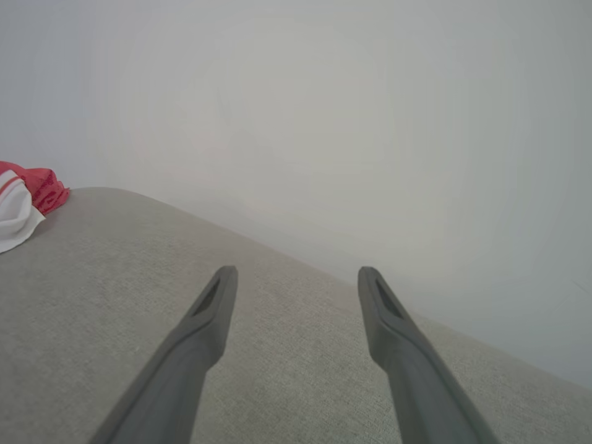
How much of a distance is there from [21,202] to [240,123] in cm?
30.2

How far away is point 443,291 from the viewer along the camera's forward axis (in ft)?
1.359

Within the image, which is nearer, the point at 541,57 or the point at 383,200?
the point at 541,57

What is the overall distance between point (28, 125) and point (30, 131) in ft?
0.053

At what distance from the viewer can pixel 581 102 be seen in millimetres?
272

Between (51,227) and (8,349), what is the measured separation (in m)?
0.195

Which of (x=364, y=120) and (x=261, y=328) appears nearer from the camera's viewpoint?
(x=261, y=328)

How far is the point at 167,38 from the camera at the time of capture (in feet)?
1.643

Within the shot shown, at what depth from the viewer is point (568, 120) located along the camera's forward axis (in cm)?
28.2

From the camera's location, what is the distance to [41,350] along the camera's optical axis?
0.205 metres

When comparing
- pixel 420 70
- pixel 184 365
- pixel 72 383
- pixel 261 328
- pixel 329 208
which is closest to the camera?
pixel 184 365

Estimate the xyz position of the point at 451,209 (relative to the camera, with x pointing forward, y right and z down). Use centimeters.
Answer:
(37.2, 18.9, -1.4)

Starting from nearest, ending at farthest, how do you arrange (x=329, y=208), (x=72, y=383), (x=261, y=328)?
(x=72, y=383)
(x=261, y=328)
(x=329, y=208)

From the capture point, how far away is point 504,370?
0.247 m

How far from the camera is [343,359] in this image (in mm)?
230

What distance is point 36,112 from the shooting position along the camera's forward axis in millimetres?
713

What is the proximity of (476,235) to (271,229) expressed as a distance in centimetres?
30.8

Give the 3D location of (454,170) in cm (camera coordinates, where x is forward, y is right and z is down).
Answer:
(35.4, 18.4, -5.9)

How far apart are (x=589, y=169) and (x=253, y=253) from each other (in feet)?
1.152

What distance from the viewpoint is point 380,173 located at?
403 mm

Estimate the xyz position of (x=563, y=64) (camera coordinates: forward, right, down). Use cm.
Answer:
(26.9, 24.4, -14.3)

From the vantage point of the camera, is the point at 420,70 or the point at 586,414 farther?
the point at 420,70

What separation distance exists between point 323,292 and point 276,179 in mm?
240
